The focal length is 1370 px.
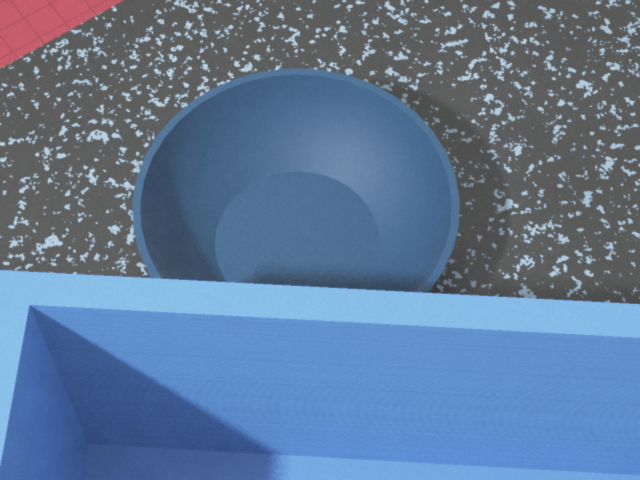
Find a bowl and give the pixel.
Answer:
(297, 188)

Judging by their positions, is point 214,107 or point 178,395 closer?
point 178,395

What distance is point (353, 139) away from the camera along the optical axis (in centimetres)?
55.5

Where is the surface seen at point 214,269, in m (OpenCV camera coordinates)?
(-0.041, 0.012, 0.537)

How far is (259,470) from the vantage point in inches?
19.69

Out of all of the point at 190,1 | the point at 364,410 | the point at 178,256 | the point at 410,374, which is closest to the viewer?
the point at 410,374

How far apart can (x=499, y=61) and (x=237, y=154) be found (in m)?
0.125

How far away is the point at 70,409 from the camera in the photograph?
470 mm

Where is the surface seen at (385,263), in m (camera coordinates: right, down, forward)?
(0.026, 0.009, 0.537)

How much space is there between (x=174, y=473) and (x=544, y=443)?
134 mm

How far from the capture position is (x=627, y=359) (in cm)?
41.1

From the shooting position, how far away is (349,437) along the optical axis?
0.483m

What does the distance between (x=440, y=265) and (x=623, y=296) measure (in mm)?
83

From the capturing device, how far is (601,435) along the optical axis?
0.467 m

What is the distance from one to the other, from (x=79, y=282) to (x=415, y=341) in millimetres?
102

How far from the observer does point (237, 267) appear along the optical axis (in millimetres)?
539

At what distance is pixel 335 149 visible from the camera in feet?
1.830

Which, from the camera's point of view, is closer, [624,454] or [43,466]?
[43,466]
